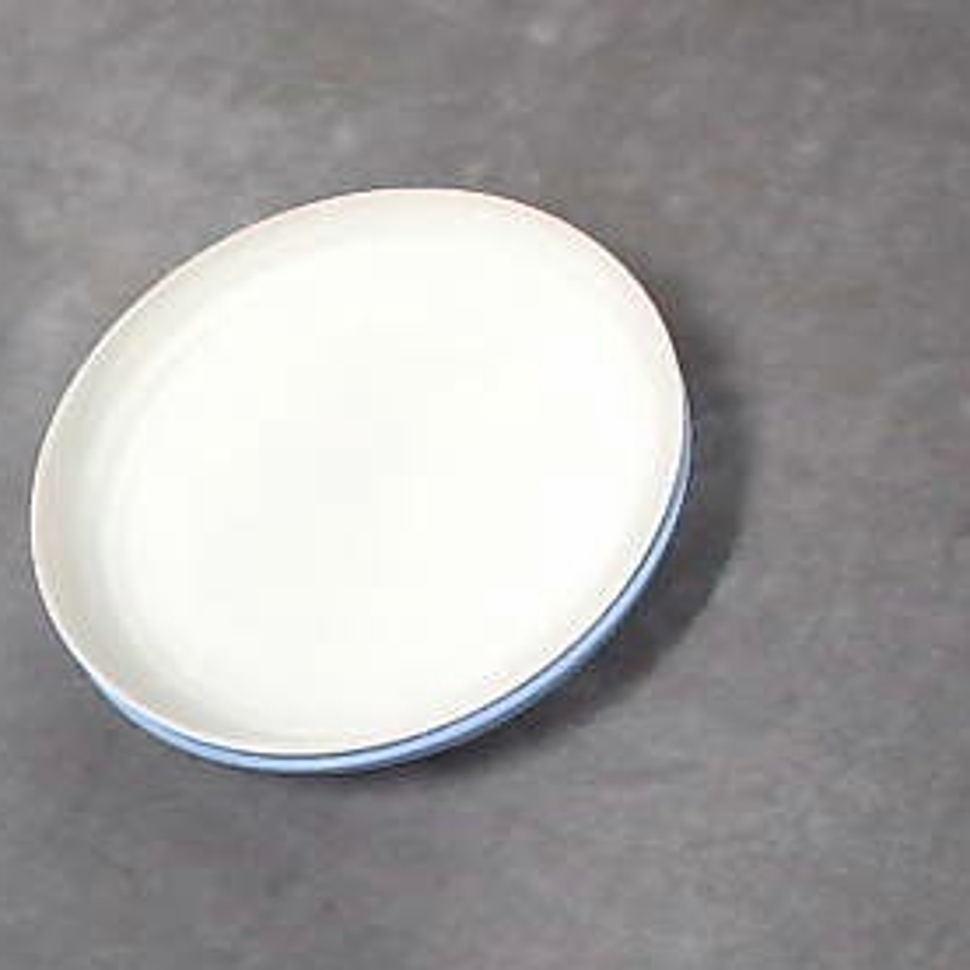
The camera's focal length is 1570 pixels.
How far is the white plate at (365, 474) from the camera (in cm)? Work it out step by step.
True size ≈ 20.1 cm
Edge pixels: (59, 632), (664, 329)
Apparent size = √((664 - 59)² + (632 - 329)²) = 677 px
Depth = focal length × true size / apparent size = 1570 × 20.1 / 677 = 46.6 cm
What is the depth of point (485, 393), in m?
0.50
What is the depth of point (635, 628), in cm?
45.0
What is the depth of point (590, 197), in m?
0.54
